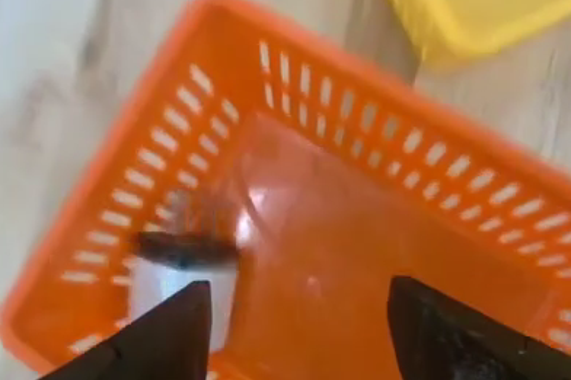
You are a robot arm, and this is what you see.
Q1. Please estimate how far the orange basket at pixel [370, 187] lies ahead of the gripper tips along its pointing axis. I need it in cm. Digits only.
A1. 6.7

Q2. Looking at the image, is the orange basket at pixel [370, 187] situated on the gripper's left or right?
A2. right

